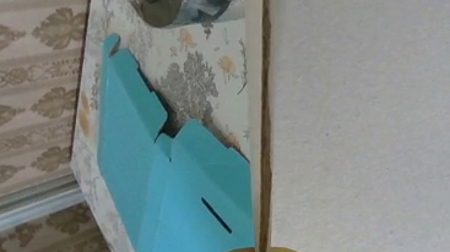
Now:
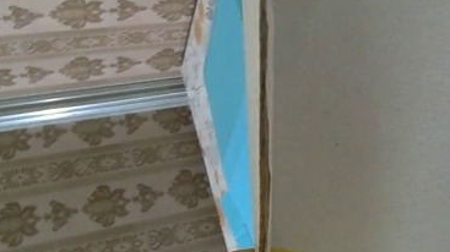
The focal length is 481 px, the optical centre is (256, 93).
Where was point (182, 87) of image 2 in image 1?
[74, 184]
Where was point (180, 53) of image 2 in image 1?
[67, 149]
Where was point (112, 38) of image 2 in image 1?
out of view
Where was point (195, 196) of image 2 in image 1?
out of view
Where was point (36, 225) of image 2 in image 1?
out of view
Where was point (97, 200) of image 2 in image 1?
out of view
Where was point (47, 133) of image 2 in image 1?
out of view
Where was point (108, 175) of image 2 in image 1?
out of view
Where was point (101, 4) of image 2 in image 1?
out of view
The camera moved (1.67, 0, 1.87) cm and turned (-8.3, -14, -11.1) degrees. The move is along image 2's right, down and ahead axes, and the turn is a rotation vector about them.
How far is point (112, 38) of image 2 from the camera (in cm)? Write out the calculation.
Same point in image 1: out of view, so can't triangulate
Depth by eye ~ 71.9 cm
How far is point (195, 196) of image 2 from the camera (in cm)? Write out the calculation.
Same point in image 1: out of view, so can't triangulate
Depth by eye ~ 80.9 cm
